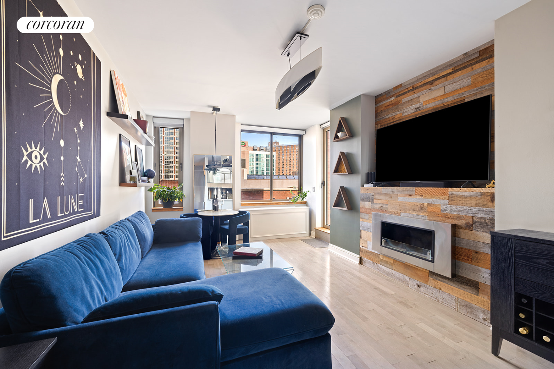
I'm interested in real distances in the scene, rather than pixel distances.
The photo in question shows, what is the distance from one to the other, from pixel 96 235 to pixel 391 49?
306cm

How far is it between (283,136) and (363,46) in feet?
11.9

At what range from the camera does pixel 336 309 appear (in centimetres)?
226

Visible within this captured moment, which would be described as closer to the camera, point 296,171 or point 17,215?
point 17,215

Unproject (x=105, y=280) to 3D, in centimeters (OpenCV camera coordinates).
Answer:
(-103, 58, 140)

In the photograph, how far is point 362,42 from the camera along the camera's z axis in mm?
2221

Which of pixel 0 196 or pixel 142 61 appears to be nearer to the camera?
pixel 0 196

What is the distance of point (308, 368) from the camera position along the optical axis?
52.2 inches

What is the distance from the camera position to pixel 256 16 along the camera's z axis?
73.9 inches

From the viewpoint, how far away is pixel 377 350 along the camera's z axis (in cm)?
169

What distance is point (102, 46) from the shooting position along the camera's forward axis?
7.43 ft

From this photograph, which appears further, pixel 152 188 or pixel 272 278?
pixel 152 188

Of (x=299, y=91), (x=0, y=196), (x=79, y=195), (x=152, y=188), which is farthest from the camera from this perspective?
(x=152, y=188)

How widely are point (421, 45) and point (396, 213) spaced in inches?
72.3

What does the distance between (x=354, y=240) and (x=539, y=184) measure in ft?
7.45

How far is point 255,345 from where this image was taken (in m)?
1.22

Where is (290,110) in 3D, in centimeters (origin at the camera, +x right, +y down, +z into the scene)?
(25, -137, 435)

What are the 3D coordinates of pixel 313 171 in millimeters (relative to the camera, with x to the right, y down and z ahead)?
(847, -305, 5438)

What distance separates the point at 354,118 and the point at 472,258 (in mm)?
2348

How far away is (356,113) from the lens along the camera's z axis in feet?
11.8

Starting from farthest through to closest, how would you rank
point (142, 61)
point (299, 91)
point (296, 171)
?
1. point (296, 171)
2. point (142, 61)
3. point (299, 91)

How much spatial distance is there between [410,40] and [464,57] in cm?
73

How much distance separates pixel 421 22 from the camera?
6.37 feet
